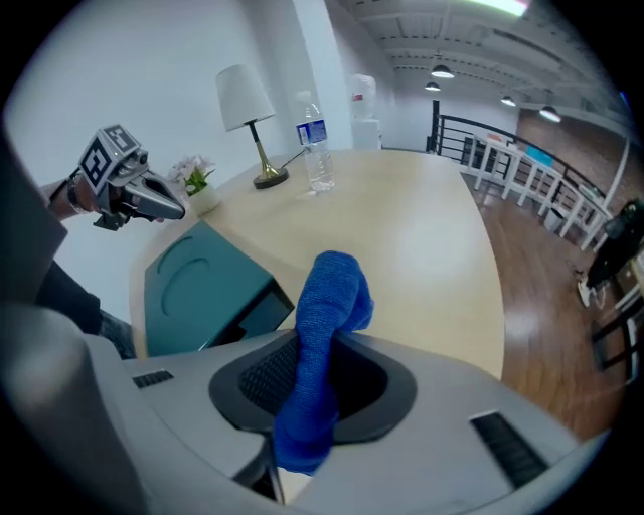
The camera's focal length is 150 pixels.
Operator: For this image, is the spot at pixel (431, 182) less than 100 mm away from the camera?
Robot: No
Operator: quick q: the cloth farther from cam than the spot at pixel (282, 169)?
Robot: No
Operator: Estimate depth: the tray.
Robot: About 135 mm
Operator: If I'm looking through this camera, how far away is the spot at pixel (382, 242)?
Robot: About 217 mm
